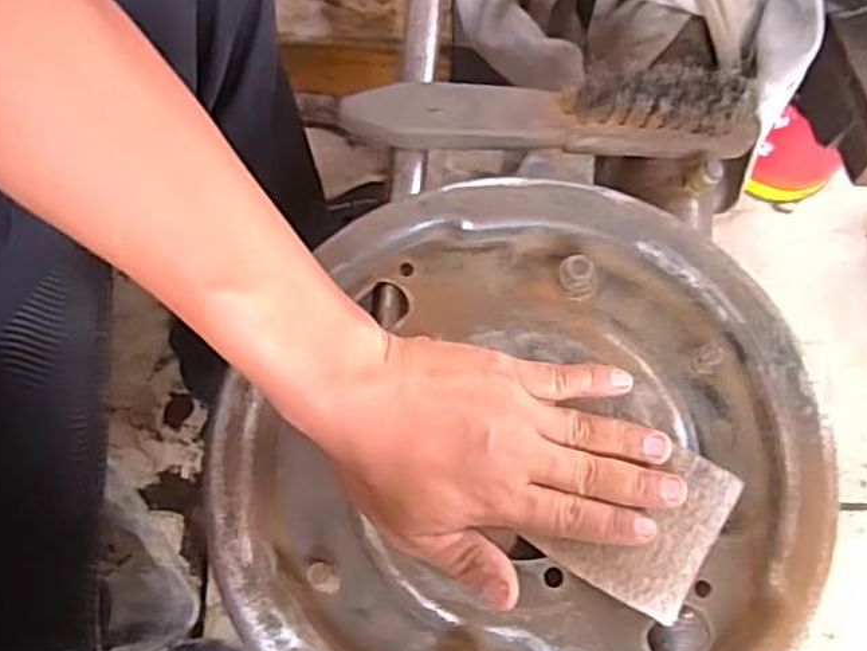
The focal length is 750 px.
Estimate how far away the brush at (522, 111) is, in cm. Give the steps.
Edges: (338, 111), (753, 111)
Physical size parallel to the image plane ≈ 23.4 cm
Apparent size = 753 − 338 = 415 px
Depth = focal length × physical size ÷ apparent size = 750 × 23.4 ÷ 415 = 42.3 cm
